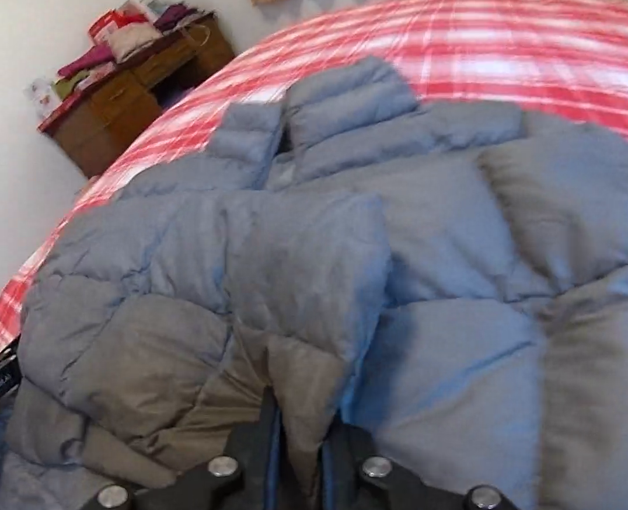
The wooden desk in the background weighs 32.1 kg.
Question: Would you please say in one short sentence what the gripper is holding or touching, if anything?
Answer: The gripper is holding part of a grey-blue puffer jacket.

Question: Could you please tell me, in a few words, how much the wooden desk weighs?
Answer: It weighs 32.1 kg.

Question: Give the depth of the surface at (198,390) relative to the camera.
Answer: ~133 mm

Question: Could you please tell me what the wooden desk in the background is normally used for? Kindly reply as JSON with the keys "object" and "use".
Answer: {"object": "wooden desk", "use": "working or writing at, and storing things"}

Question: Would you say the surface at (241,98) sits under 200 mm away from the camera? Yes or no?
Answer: No

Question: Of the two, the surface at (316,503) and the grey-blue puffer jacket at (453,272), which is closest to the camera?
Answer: The surface at (316,503)

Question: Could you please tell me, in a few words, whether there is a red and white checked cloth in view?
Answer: Yes, there is.

